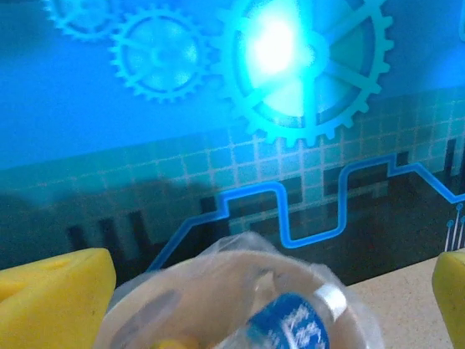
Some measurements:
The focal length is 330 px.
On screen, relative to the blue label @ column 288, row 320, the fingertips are higher.
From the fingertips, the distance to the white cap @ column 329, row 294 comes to 0.253 m.
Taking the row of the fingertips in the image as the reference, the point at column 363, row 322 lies below it.
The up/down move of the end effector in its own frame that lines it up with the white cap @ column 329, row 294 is 0.196 m down.
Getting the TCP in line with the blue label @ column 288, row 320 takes 0.014 m right and 0.173 m down.
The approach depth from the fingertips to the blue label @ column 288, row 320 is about 0.105 m.
